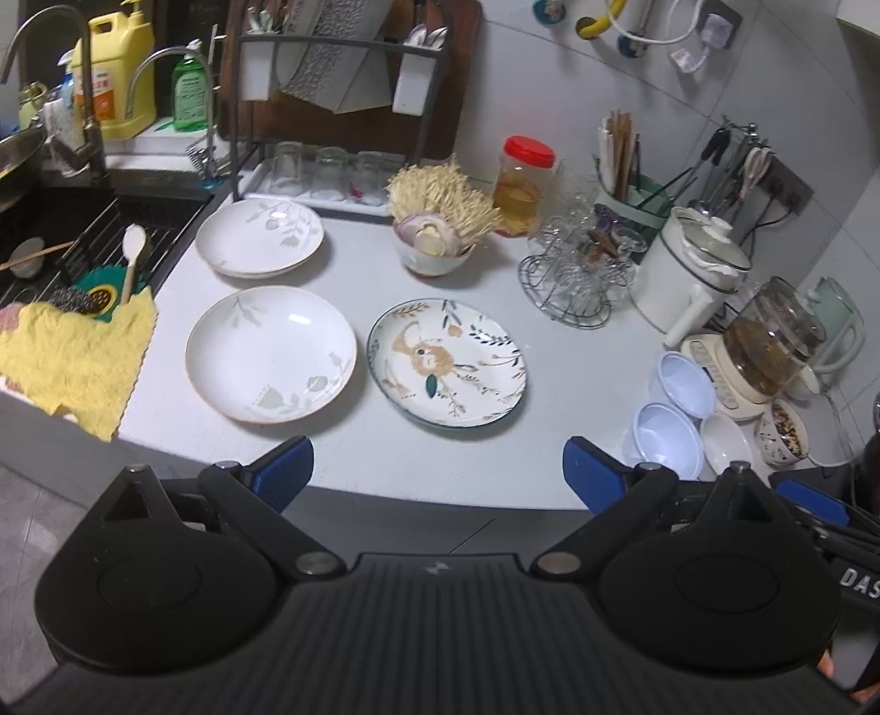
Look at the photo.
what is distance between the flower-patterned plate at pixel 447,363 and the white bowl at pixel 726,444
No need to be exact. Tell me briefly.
Around 17 inches, point to point.
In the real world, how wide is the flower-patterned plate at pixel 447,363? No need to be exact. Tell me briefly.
Maybe 7 inches.
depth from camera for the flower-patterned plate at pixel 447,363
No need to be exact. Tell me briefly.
Around 19 inches.
